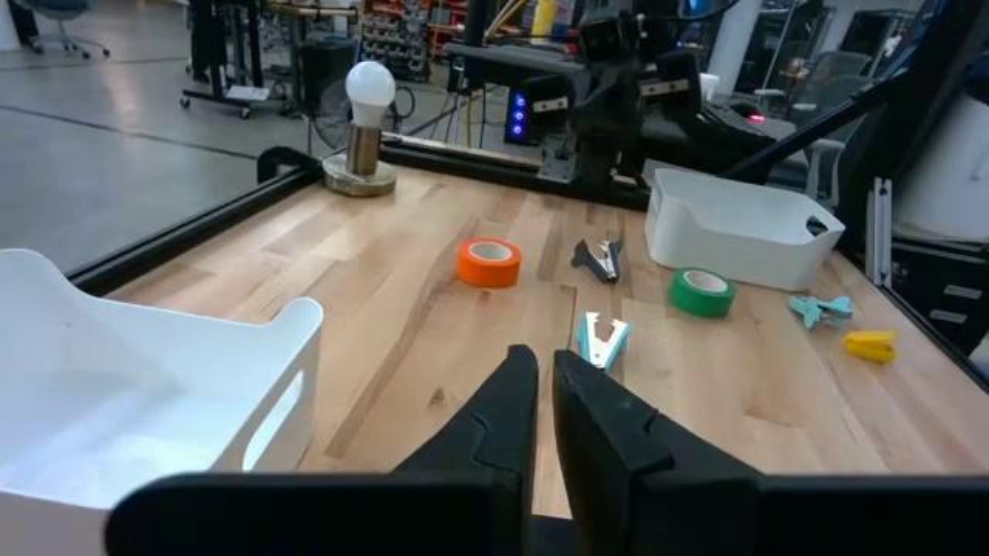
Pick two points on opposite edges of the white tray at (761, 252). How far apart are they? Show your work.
True span ≈ 20.7 cm
Edges: (649, 213), (829, 249)
Span in pixels = √((829 − 649)² + (249 − 213)²) = 184 px
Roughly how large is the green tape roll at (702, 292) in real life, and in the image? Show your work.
True span ≈ 5.9 cm
Edges: (673, 283), (732, 303)
Span in pixels = √((732 − 673)² + (303 − 283)²) = 62 px
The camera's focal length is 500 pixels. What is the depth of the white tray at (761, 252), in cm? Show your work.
Distance = focal length × true span / span in pixels = 500 × 20.7 / 184 = 56.2 cm
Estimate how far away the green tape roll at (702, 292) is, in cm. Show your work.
Distance = focal length × true span / span in pixels = 500 × 5.9 / 62 = 47.6 cm
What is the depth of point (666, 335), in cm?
45.3
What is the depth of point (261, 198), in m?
0.57
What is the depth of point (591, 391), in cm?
8.3
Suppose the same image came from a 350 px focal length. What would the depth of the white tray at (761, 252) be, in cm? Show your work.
Distance = focal length × true span / span in pixels = 350 × 20.7 / 184 = 39.4 cm
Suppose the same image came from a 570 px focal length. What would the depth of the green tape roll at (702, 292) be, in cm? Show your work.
Distance = focal length × true span / span in pixels = 570 × 5.9 / 62 = 54.2 cm
